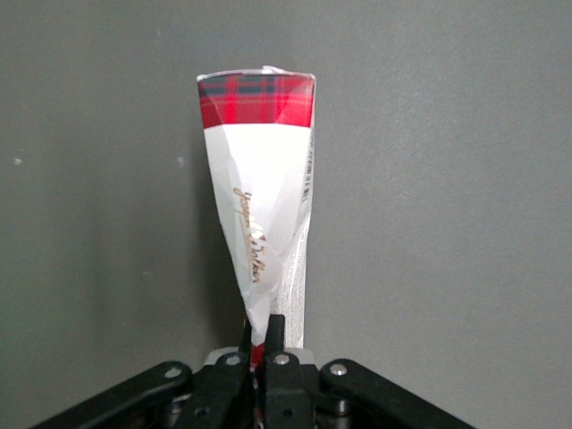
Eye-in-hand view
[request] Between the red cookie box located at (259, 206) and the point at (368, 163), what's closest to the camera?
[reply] red cookie box located at (259, 206)
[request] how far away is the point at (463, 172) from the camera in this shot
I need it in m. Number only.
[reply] 0.23
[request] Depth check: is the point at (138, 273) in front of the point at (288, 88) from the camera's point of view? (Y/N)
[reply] N
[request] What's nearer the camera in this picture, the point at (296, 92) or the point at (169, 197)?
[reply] point at (296, 92)
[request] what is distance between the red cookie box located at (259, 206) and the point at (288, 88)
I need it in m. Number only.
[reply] 0.04
